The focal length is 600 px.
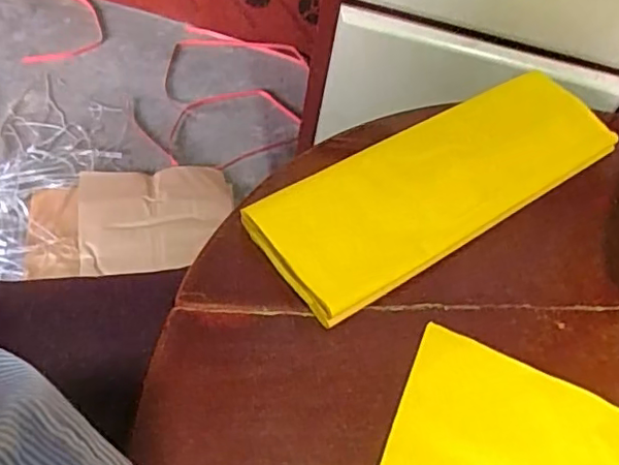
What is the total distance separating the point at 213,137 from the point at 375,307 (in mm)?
857

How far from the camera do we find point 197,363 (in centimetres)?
41.5

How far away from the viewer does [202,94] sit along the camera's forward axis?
131.0cm

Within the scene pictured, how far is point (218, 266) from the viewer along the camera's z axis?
18.09 inches

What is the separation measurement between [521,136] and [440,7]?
20.2 cm

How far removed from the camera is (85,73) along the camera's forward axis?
1275mm

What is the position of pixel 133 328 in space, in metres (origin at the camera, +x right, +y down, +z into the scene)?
(-0.136, 0.074, 0.462)

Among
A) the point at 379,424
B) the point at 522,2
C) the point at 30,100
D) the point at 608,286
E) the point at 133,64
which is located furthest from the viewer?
the point at 133,64

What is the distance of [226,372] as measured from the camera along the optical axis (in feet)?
1.360

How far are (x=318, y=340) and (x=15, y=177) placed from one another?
856mm

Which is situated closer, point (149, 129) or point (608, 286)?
point (608, 286)

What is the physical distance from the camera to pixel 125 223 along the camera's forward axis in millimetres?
1066

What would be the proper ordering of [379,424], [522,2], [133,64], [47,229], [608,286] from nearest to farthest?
[379,424] → [608,286] → [522,2] → [47,229] → [133,64]

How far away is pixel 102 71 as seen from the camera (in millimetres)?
1293

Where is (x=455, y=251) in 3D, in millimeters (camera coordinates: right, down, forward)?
(120, 16, 504)

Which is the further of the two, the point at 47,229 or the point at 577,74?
the point at 47,229

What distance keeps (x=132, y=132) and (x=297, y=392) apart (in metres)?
0.925

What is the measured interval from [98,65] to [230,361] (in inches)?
42.20

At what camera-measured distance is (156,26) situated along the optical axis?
4.611 feet

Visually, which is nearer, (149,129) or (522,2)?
(522,2)

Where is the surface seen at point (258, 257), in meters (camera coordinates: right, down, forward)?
(-0.040, 0.020, 0.470)

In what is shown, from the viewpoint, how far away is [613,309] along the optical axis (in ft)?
1.636

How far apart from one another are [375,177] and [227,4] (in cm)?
102.3
